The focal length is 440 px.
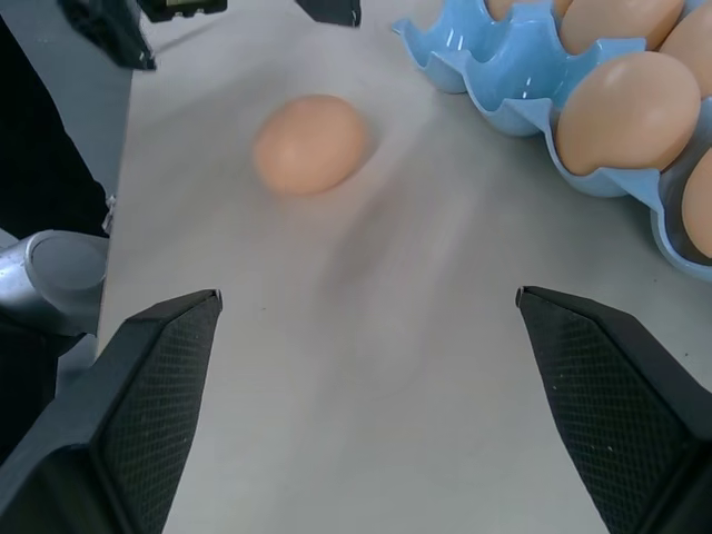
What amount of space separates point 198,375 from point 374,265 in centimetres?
10.1

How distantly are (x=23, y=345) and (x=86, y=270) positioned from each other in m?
0.069

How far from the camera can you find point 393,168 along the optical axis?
20.2 cm

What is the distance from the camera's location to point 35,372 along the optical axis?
31.7 cm

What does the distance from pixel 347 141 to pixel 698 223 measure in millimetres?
124

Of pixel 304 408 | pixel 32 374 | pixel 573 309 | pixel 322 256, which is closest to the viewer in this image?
pixel 573 309

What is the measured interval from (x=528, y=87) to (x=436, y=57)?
0.044 metres

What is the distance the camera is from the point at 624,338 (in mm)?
69

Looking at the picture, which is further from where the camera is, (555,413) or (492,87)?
(492,87)

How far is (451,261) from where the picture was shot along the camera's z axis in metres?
0.172

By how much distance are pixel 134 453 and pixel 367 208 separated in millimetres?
147

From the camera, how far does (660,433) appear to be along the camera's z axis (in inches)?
2.33

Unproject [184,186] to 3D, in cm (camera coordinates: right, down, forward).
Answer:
(-8.2, -4.0, 21.7)

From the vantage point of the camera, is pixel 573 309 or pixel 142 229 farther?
pixel 142 229

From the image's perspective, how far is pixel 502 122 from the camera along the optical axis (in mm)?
181

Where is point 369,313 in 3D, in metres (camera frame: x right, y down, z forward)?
(0.007, 0.018, 0.166)

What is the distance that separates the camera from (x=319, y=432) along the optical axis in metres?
0.144

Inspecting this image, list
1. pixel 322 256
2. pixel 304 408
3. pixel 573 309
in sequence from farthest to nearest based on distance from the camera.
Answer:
pixel 322 256 > pixel 304 408 > pixel 573 309

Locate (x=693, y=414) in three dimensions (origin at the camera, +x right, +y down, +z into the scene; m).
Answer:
(0.045, 0.019, 0.057)

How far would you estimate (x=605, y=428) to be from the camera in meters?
0.070

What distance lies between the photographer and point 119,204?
219 mm

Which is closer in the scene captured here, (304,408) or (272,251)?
(304,408)

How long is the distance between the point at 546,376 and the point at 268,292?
11.5cm
